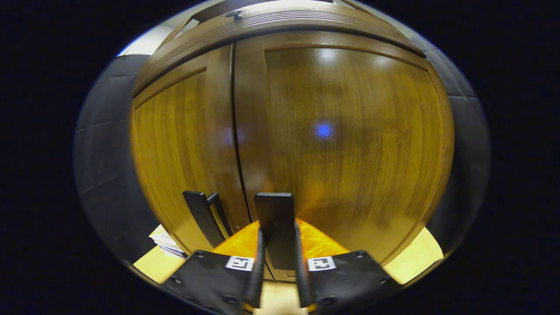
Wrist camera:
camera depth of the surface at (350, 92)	3.9 inches
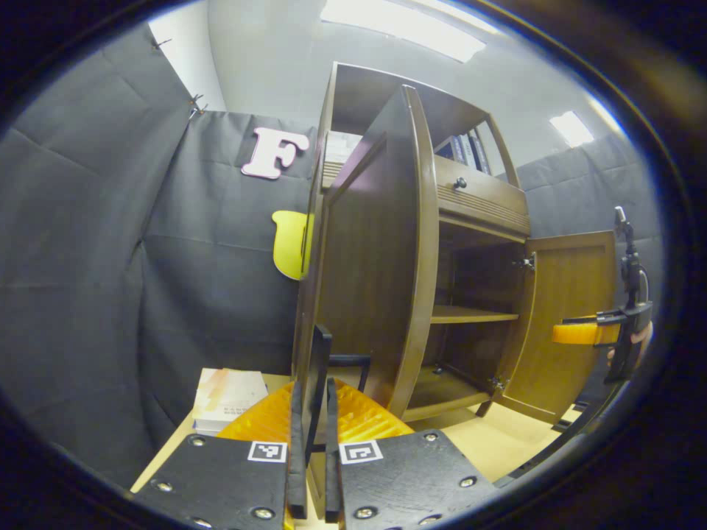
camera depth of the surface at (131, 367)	17.0 inches
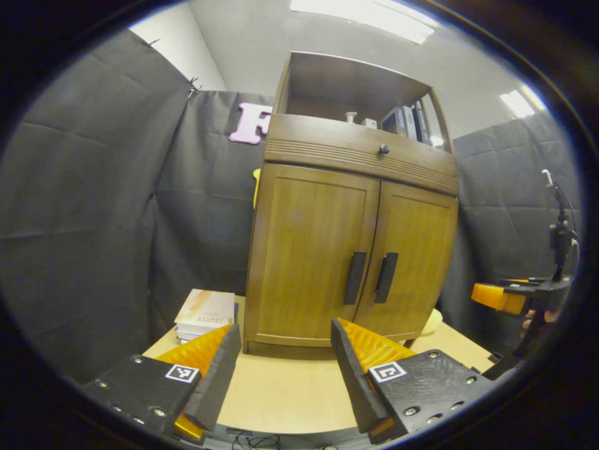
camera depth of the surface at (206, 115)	36.6 inches
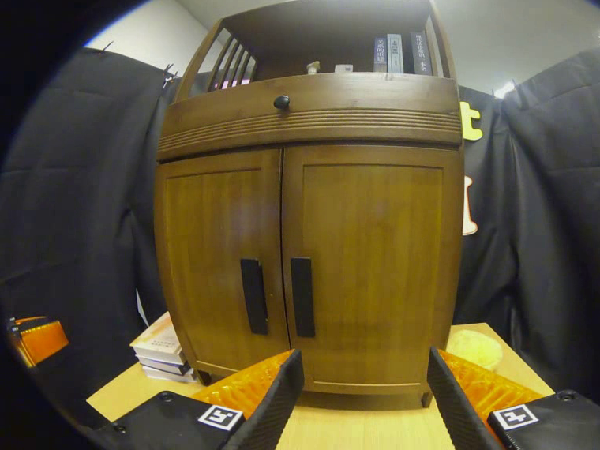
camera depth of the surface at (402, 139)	12.9 inches
